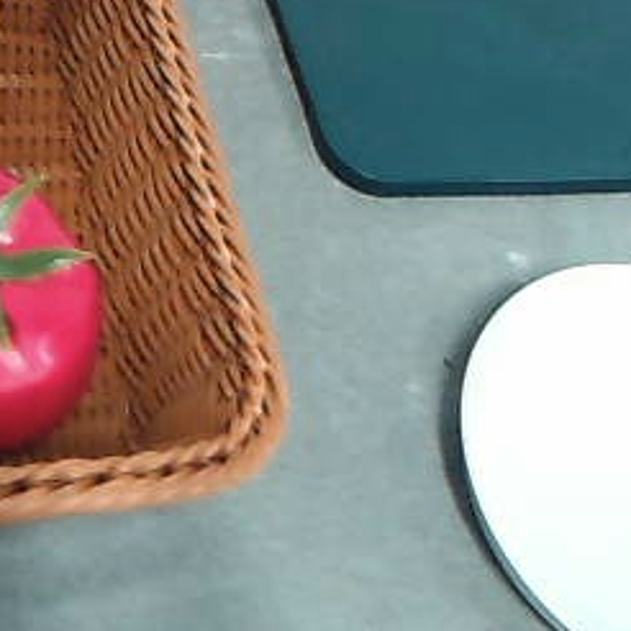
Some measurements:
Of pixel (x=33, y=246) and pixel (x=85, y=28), pixel (x=85, y=28) is lower.
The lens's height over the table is 35.3 centimetres.
